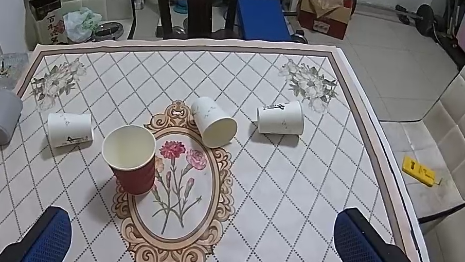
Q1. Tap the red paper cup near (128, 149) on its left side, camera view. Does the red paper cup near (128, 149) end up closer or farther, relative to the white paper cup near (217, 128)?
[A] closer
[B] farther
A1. [A]

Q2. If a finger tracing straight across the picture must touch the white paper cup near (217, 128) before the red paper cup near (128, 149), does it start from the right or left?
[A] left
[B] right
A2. [B]

